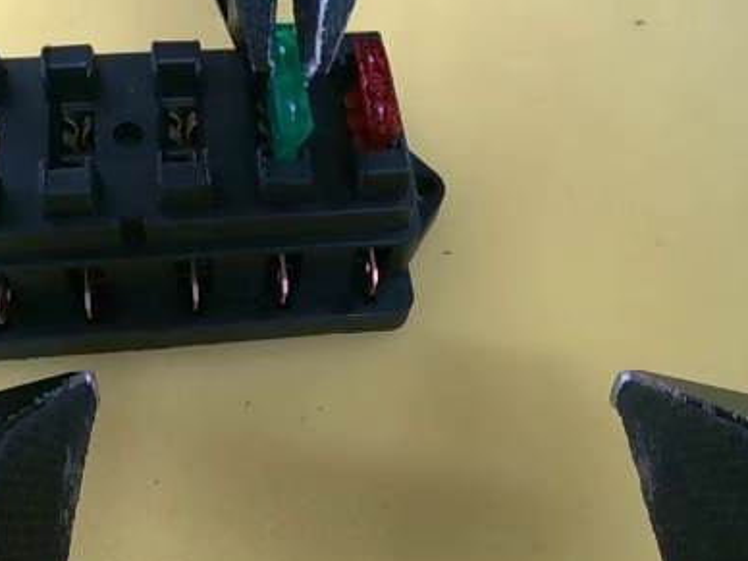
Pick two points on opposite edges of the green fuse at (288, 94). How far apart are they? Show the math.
Real size ≈ 2.0 cm
Edges: (281, 22), (295, 156)
Apparent size = √((295 − 281)² + (156 − 22)²) = 135 px
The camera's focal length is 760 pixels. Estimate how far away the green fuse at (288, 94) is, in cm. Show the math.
Depth = focal length × real size / apparent size = 760 × 2.0 / 135 = 11.3 cm
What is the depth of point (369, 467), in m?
0.129
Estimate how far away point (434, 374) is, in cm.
13.7
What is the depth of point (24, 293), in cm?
12.8
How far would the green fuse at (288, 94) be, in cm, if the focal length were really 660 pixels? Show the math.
Depth = focal length × real size / apparent size = 660 × 2.0 / 135 = 9.8 cm
